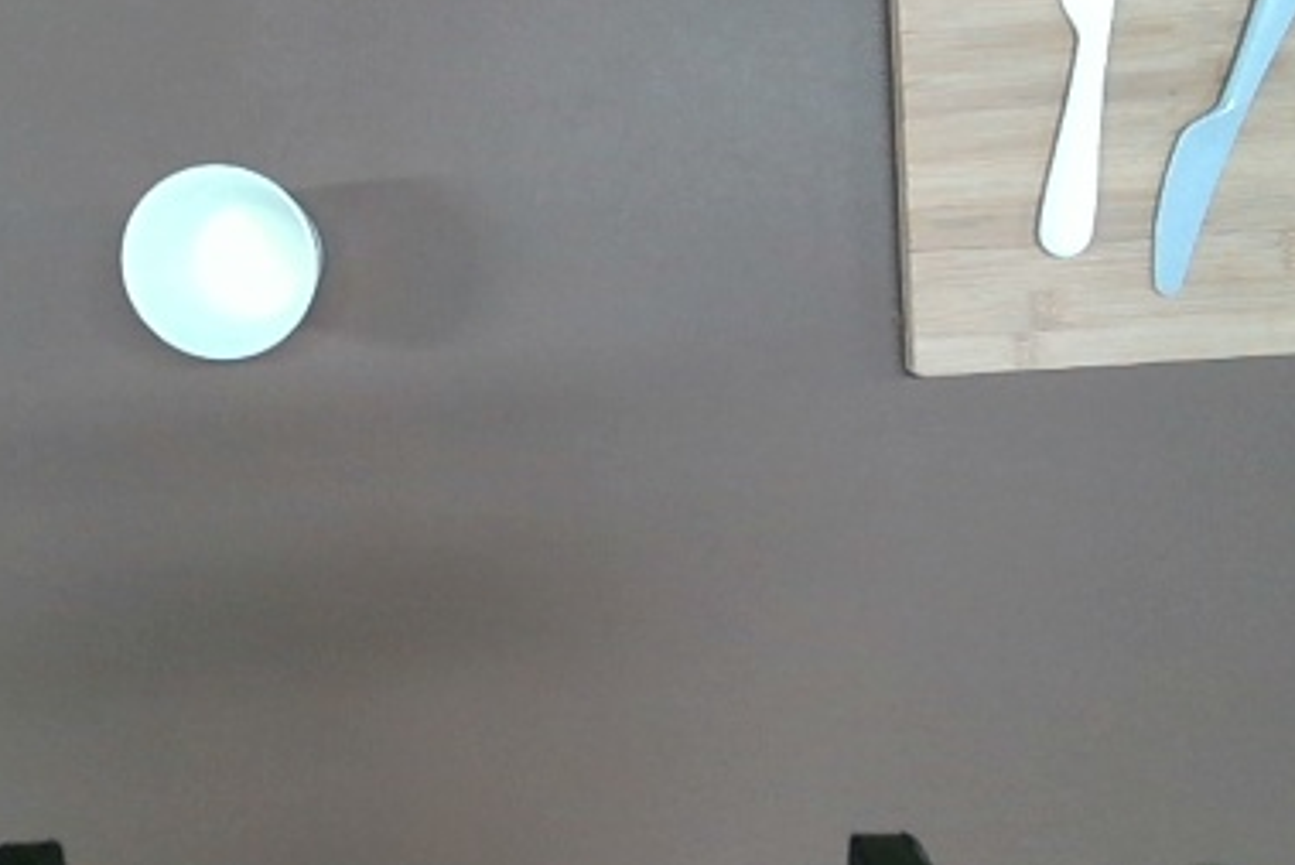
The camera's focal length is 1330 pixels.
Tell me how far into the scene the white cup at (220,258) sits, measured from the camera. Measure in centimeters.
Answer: Depth: 55.5 centimeters.
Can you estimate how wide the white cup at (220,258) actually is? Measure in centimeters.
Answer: Maybe 7.8 centimeters.
